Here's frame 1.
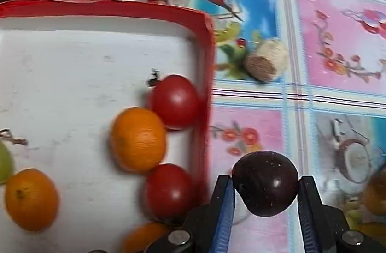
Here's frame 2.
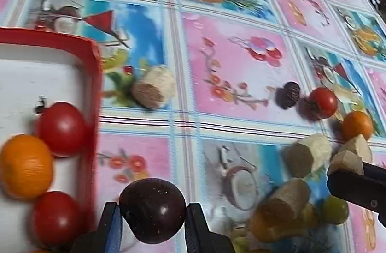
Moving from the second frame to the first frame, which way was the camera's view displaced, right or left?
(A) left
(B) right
(A)
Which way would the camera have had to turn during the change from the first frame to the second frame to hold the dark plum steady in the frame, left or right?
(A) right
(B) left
(B)
